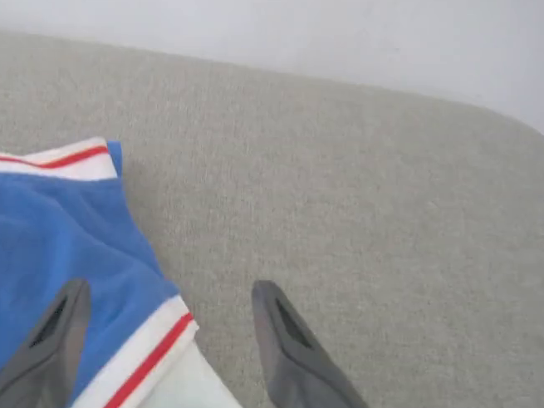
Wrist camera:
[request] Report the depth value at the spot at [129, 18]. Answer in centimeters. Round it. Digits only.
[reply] 44
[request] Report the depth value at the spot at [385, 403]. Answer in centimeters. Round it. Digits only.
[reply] 21
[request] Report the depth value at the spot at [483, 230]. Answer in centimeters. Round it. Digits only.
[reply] 32
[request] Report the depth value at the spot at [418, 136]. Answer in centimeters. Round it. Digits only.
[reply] 38
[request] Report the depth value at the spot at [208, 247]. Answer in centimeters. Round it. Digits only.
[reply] 24
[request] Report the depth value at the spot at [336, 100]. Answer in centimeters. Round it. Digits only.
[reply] 39
